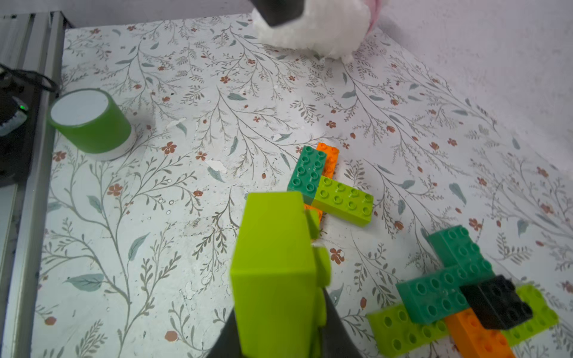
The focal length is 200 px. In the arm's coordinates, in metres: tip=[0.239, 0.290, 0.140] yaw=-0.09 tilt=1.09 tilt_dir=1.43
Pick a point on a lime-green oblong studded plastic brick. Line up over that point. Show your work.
Lime-green oblong studded plastic brick: pixel (272, 272)
Where the gripper would land: (285, 289)
Error right in the picture ≈ -0.009 m
Error up in the picture ≈ -0.003 m
Picture right, in the arm's axes = (cos(yaw), sin(yaw)) = (cos(-0.09), sin(-0.09)) = (0.996, -0.090)
Picture up, in the arm's axes = (-sin(yaw), cos(yaw)) = (0.090, 0.996)
Move = error right × picture right + error up × picture up = -0.009 × (0.996, -0.090) + (-0.003) × (0.090, 0.996) = (-0.009, -0.002) m
Goal = tip + move = (0.239, 0.290) + (-0.009, -0.002) = (0.230, 0.288) m
Length of the move = √((-0.009)² + (-0.002)²) = 0.009 m
Lined up before the move (within 0.02 m)? 0.009 < 0.02, so yes
